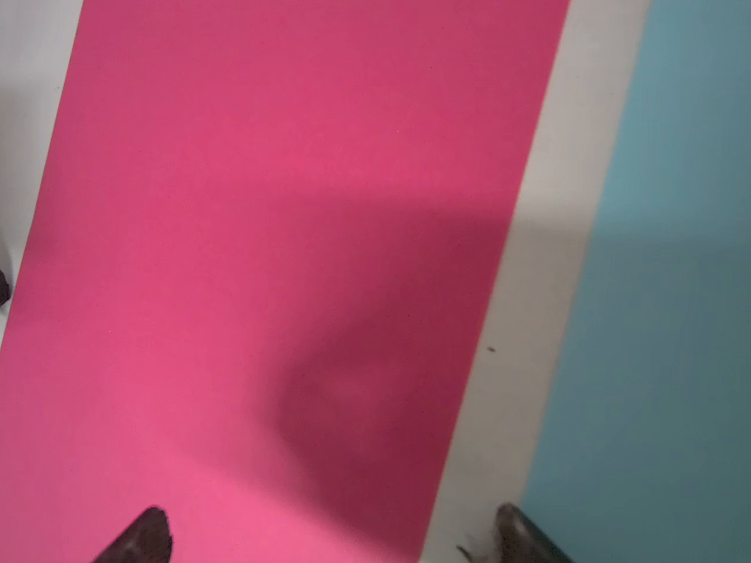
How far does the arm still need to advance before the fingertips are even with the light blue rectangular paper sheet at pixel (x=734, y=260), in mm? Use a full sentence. Only counting the approach direction, the light blue rectangular paper sheet at pixel (x=734, y=260) is forward of the fingertip plane by 17 millimeters.
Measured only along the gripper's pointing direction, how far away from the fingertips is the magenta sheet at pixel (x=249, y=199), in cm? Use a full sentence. The remaining forward travel before the fingers are even with the magenta sheet at pixel (x=249, y=199) is 7.7 centimeters.
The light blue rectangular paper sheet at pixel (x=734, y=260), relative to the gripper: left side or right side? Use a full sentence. The lateral correction needed for the light blue rectangular paper sheet at pixel (x=734, y=260) is to the right.
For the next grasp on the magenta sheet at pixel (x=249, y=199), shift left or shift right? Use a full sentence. Compared with the jaws, the magenta sheet at pixel (x=249, y=199) is off to the left.
